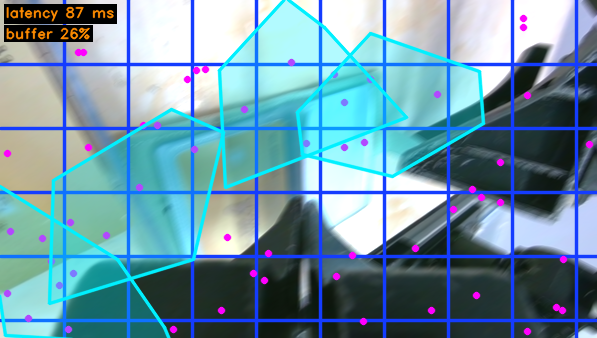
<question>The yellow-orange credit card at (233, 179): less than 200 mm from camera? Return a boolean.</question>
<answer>true</answer>
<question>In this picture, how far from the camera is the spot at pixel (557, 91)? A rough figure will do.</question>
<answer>142 mm from the camera.</answer>
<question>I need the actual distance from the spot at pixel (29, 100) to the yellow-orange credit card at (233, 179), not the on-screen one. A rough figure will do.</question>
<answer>Around 87 mm, point to point.</answer>
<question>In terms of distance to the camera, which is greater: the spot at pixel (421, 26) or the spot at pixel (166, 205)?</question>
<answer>The more distant is the spot at pixel (421, 26).</answer>
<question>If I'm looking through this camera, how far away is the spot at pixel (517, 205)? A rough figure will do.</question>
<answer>Somewhere near 157 mm.</answer>
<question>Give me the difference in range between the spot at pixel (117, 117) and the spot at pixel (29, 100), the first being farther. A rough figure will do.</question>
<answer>Close to 37 mm.</answer>
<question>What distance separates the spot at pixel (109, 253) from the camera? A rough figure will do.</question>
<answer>Estimated at 129 mm.</answer>
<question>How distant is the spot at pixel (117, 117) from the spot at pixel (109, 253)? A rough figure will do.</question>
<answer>Estimated: 60 mm.</answer>
